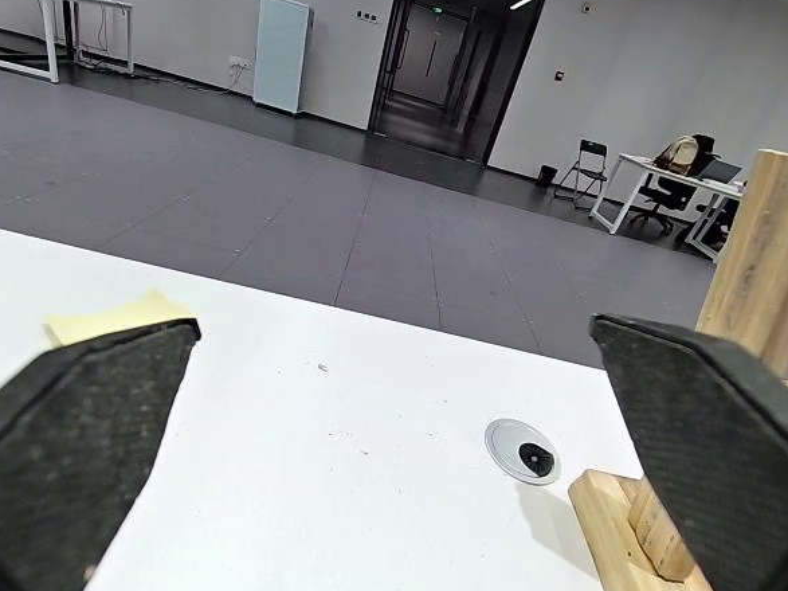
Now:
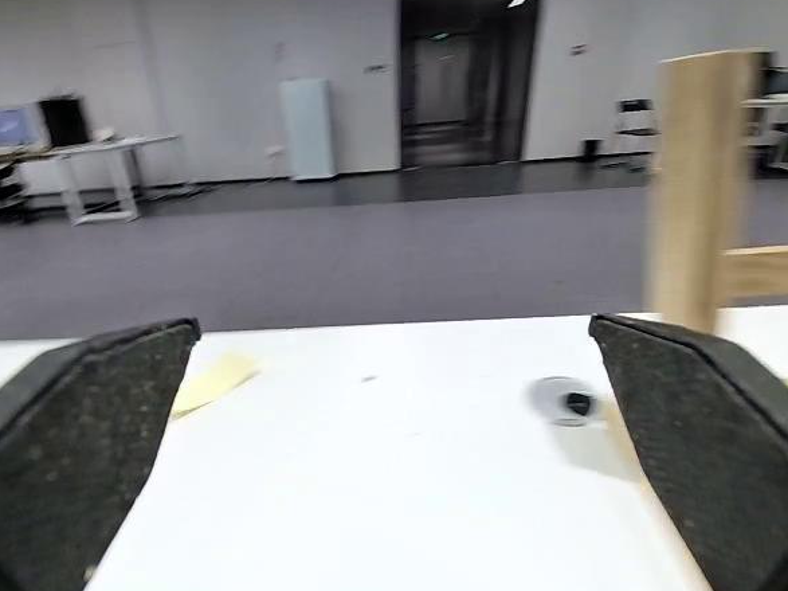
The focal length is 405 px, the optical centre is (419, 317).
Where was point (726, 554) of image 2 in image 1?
on the gripper
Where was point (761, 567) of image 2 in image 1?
on the gripper
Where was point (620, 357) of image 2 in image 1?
on the gripper
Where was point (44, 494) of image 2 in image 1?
on the gripper
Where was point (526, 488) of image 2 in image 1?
[478, 550]
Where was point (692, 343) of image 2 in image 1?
on the gripper
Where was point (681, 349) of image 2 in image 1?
on the gripper
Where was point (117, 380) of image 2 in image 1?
on the gripper
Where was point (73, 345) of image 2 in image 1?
on the gripper
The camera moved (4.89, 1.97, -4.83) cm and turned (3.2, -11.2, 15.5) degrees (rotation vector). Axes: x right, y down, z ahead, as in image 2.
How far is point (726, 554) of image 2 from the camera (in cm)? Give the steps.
Same point in image 1: it moves with the camera, so can't triangulate
Depth by eye ≈ 5.8 cm
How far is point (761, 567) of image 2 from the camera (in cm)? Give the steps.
Same point in image 1: it moves with the camera, so can't triangulate
Depth by eye ≈ 5.2 cm
